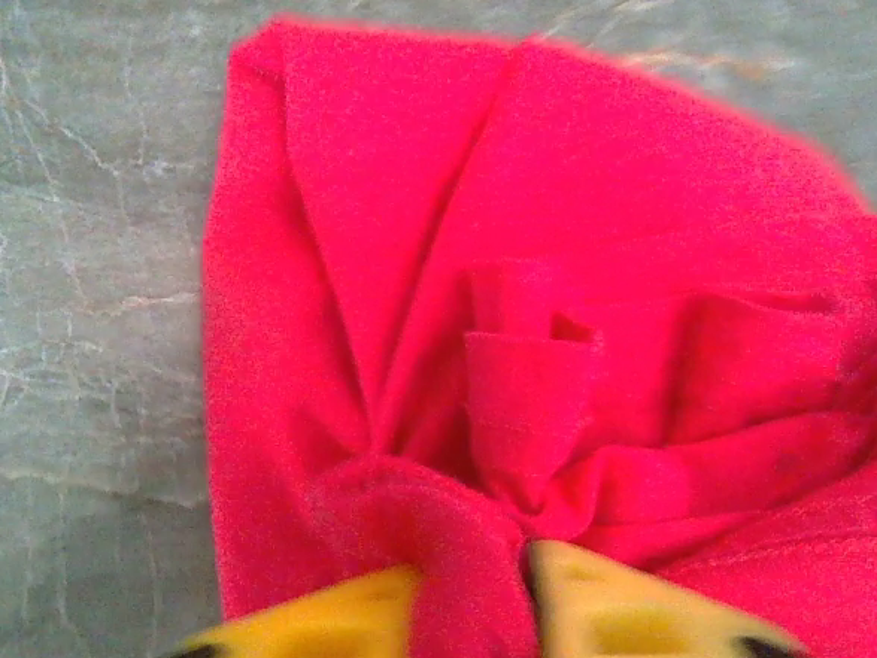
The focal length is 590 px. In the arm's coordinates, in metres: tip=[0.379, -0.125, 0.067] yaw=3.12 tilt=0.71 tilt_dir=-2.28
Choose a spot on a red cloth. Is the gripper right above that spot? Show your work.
Red cloth: pixel (531, 291)
Going straight down, the gripper lands at: (373, 519)
Gap right in the image ≈ 0.025 m
Gap up in the image ≈ 0.051 m
Image right, in the arm's axes = (cos(yaw), sin(yaw)) = (cos(3.12), sin(3.12)) = (-1.000, 0.022)
Image up, in the arm's axes = (-sin(yaw), cos(yaw)) = (-0.022, -1.000)
Move = gap right * image right + gap up * image up = 0.025 * (-1.000, 0.022) + 0.051 * (-0.022, -1.000) = (-0.026, -0.050) m
Goal = tip + move = (0.379, -0.125) + (-0.026, -0.050) = (0.353, -0.175) m
Distance to move = sqrt((-0.026)^2 + (-0.050)^2) = 0.056 m
Lined up (within 0.02 m)? 0.056 >= 0.02, so no
